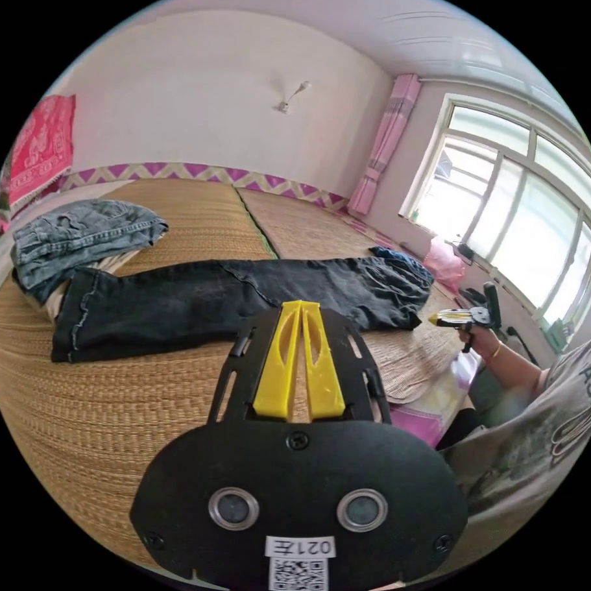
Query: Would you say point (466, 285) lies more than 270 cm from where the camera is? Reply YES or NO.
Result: NO
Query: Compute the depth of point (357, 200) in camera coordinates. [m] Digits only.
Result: 2.180
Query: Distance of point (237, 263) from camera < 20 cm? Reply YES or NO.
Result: NO
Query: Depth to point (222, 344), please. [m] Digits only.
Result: 0.260
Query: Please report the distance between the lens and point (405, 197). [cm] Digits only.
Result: 174.7
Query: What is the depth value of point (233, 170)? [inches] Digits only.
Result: 66.4
